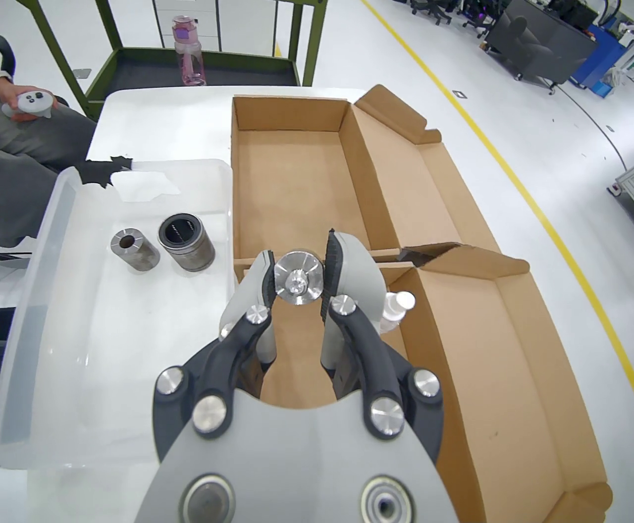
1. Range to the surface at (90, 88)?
Approximately 657 millimetres.
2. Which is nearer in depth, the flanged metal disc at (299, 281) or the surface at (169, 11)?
Pretty sure it's the flanged metal disc at (299, 281).
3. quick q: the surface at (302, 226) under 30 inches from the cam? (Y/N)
Y
